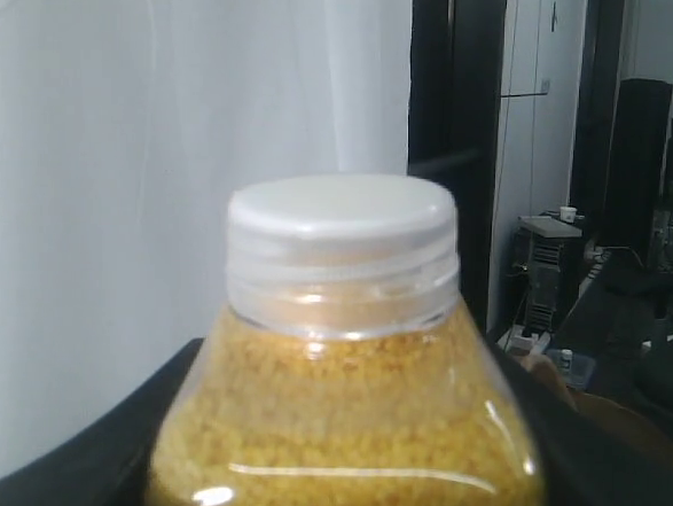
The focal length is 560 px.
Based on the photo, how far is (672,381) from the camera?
1497 millimetres

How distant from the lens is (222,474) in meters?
0.071

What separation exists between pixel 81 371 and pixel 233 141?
24.3 centimetres

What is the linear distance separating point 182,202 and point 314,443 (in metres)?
0.461

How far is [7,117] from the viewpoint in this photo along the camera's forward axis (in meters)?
0.374

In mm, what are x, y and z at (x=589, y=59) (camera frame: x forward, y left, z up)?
(2771, -1251, 958)

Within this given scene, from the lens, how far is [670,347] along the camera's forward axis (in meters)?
1.665

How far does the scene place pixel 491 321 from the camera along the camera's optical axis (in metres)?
2.237

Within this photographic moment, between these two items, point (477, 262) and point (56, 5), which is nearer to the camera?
point (56, 5)

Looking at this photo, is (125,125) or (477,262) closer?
(125,125)

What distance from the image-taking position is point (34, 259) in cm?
41.2

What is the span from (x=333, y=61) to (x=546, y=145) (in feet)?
6.608

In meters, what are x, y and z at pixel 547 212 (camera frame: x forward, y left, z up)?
(2.317, -0.864, 0.165)

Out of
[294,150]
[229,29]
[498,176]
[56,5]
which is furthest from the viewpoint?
[498,176]

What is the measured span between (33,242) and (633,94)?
10.164ft

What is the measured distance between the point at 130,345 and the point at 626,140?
9.831 feet

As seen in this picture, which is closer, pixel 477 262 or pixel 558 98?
pixel 477 262

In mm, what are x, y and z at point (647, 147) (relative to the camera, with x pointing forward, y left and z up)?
(2829, -1554, 529)

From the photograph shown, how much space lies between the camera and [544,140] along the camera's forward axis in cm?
238.6

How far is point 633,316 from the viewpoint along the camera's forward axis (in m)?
1.918

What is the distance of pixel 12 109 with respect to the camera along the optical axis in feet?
1.231

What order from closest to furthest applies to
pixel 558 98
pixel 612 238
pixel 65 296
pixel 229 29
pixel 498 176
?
1. pixel 65 296
2. pixel 229 29
3. pixel 498 176
4. pixel 558 98
5. pixel 612 238

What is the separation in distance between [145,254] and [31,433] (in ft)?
0.534
